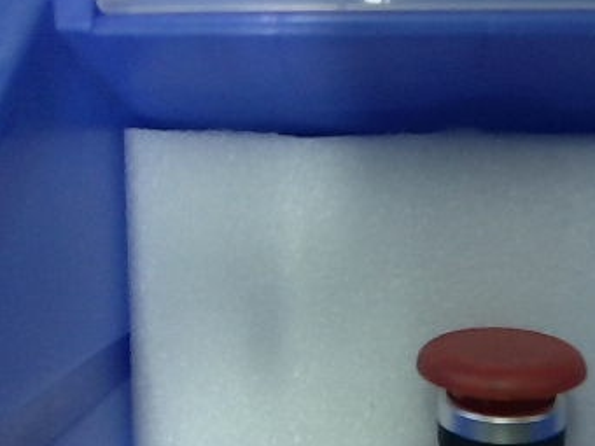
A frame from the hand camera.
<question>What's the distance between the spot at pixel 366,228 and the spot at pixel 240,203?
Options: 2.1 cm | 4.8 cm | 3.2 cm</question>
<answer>3.2 cm</answer>
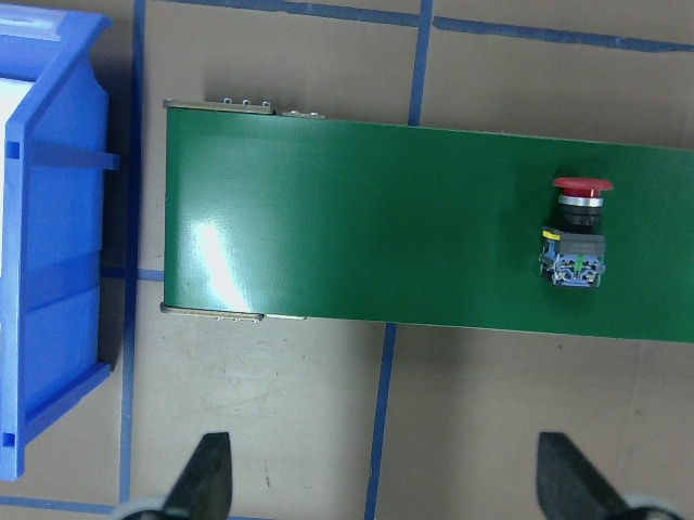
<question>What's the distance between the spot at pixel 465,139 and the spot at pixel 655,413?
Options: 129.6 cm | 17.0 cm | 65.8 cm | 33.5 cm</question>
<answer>33.5 cm</answer>
